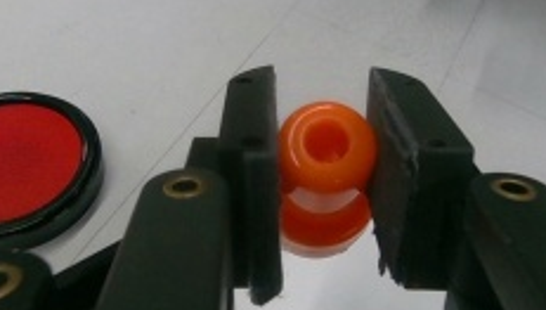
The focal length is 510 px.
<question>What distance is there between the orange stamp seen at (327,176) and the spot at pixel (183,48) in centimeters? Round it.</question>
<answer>Around 18 centimeters.</answer>
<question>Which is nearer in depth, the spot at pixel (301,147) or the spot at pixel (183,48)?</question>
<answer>The spot at pixel (301,147).</answer>
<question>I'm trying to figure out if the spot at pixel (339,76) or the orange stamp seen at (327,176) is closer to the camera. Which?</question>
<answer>The orange stamp seen at (327,176).</answer>
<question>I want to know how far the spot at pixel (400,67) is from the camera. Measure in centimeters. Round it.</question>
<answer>Around 27 centimeters.</answer>
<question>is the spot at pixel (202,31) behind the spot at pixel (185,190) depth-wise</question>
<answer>Yes.</answer>
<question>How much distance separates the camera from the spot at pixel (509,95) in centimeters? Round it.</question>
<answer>Around 26 centimeters.</answer>
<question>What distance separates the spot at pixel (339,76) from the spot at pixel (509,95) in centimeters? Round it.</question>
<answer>Around 9 centimeters.</answer>
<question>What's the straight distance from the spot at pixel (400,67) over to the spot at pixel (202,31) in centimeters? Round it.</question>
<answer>Around 10 centimeters.</answer>
